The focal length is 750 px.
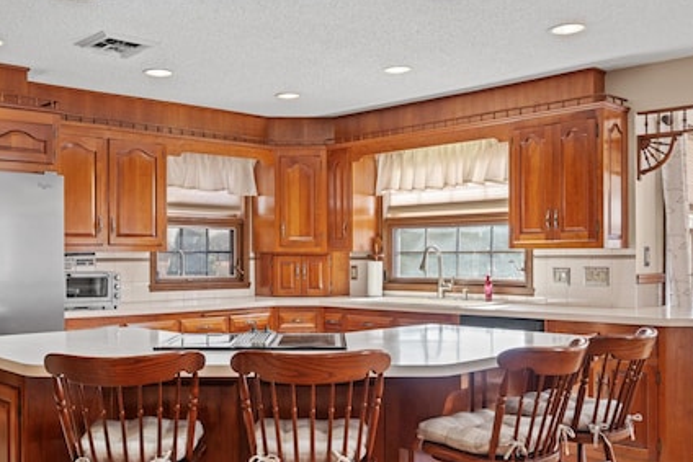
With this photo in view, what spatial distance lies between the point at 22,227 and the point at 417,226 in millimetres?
3244

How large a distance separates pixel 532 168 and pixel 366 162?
165cm

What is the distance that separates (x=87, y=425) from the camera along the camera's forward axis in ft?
7.41

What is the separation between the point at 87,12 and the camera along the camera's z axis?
355 centimetres

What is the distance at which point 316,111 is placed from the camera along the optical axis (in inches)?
239

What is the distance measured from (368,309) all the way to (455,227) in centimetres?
110

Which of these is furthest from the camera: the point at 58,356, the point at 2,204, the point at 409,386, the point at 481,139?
the point at 481,139

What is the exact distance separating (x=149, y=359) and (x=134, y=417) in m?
0.59

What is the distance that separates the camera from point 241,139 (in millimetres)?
6117

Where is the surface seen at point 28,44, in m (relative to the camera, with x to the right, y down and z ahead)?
(-1.74, -1.02, 4.06)

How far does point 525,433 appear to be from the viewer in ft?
8.47

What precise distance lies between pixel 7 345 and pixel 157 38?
1.84 m

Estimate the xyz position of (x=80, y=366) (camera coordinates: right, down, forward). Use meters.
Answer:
(-0.80, 0.41, 2.20)

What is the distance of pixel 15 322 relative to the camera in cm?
421

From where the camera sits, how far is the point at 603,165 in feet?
15.6

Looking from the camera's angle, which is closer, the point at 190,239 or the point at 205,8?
the point at 205,8

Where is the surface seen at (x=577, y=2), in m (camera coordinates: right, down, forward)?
(1.05, -1.04, 3.57)

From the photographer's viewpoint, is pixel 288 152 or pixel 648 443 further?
pixel 288 152

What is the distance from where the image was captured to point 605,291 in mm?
4982

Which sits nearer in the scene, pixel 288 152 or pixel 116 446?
pixel 116 446

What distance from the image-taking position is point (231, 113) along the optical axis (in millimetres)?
6090

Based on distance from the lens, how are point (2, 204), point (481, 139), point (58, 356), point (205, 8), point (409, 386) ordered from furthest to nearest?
point (481, 139) → point (2, 204) → point (205, 8) → point (409, 386) → point (58, 356)

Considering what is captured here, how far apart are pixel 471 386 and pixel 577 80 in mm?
2692
